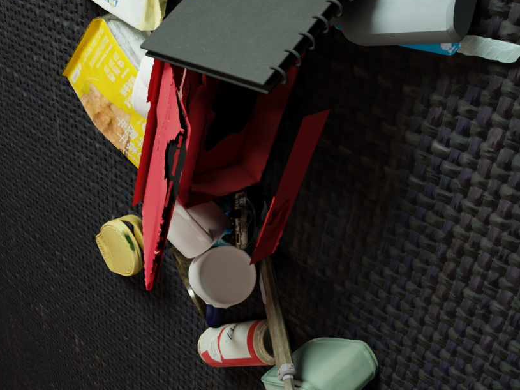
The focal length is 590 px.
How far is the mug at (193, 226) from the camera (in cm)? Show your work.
Edge pixels: (169, 226), (227, 226)
Real size ~ 7.8 cm
Apparent size = 227 - 169 = 58 px
Depth = focal length * real size / apparent size = 590 * 7.8 / 58 = 79.3 cm
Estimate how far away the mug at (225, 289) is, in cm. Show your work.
Edge pixels: (193, 258), (221, 323)
Real size ~ 9.7 cm
Apparent size = sqrt((221 - 193)**2 + (323 - 258)**2) = 71 px
Depth = focal length * real size / apparent size = 590 * 9.7 / 71 = 80.6 cm
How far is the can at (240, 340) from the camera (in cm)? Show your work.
Edge pixels: (197, 348), (268, 340)
Real size ~ 11.0 cm
Apparent size = sqrt((268 - 197)**2 + (348 - 340)**2) = 71 px
Depth = focal length * real size / apparent size = 590 * 11.0 / 71 = 91.4 cm
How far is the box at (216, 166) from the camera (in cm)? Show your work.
Edge pixels: (156, 59), (156, 281)
Real size ~ 24.1 cm
Apparent size = 281 - 59 = 222 px
Depth = focal length * real size / apparent size = 590 * 24.1 / 222 = 64.0 cm
